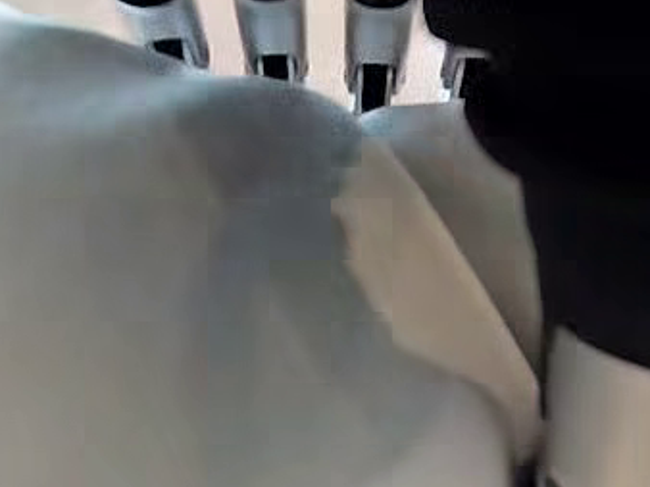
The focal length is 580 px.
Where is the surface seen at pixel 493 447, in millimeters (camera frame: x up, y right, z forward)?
(-31, 26, 92)

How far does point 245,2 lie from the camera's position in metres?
0.130

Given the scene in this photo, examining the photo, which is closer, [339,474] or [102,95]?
[339,474]

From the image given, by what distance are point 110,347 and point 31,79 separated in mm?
58

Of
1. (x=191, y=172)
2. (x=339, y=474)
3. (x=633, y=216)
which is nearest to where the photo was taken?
(x=633, y=216)

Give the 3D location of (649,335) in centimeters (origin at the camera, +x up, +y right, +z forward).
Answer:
(-1.0, 3.5, 6.3)

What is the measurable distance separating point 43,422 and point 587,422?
0.248 ft

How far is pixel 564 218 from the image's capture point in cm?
6.1

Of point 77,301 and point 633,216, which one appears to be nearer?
point 633,216

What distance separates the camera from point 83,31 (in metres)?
0.124

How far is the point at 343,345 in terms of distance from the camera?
97mm

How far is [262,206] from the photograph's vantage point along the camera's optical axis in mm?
107

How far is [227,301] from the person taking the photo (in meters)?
0.100

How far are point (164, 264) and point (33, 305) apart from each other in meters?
0.021

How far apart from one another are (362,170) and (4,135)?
0.067 m

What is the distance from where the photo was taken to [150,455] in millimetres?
88

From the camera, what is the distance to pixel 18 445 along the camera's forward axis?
0.088 m

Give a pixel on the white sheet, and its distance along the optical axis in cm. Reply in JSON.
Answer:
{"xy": [102, 343], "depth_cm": 9.5}
